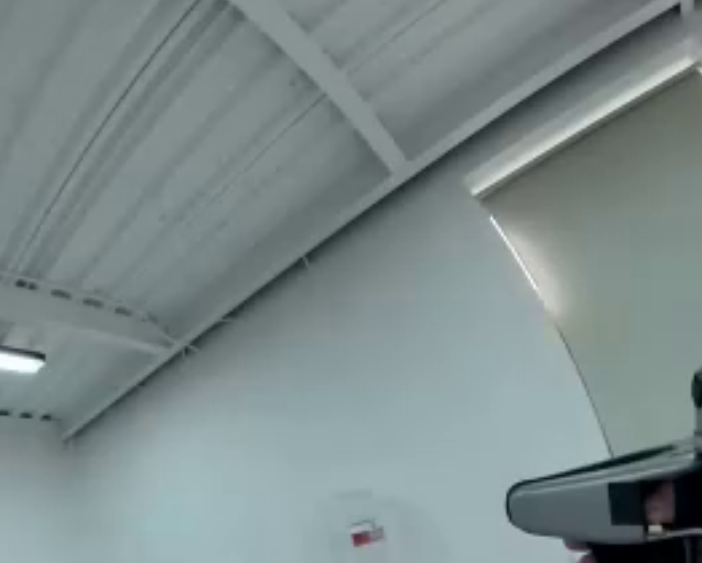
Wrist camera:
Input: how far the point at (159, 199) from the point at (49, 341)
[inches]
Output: 56.6 in
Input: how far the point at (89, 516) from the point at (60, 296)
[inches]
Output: 91.6 in
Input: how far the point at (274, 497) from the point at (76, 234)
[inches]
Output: 75.4 in
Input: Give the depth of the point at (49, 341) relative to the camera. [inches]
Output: 93.4 in
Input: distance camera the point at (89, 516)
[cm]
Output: 279.0 cm
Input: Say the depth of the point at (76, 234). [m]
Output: 1.915 m
